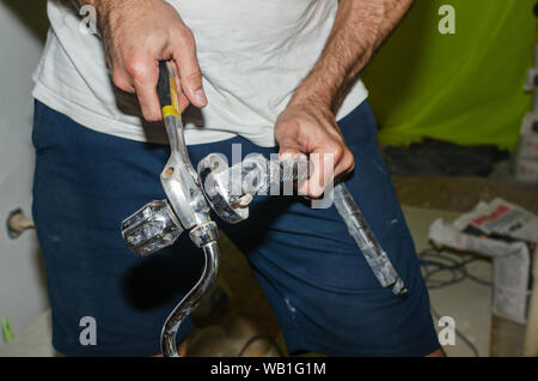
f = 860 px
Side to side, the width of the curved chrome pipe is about 0.016 metres.
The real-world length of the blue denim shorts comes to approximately 0.537 metres.
